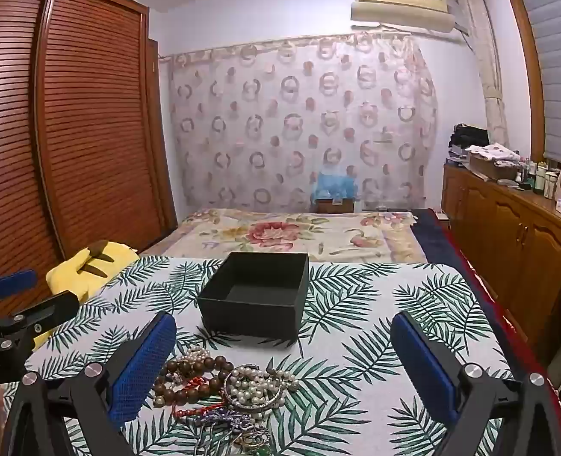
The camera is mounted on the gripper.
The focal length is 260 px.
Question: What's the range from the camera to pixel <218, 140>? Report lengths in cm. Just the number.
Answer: 219.3

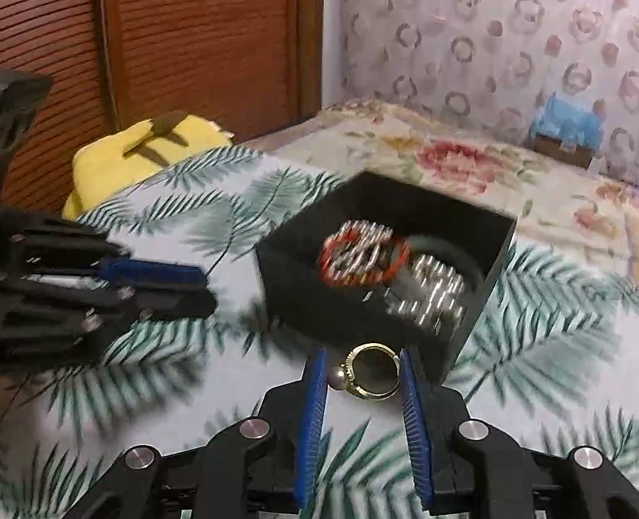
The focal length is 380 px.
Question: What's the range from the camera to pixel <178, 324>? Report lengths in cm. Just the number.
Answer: 25.4

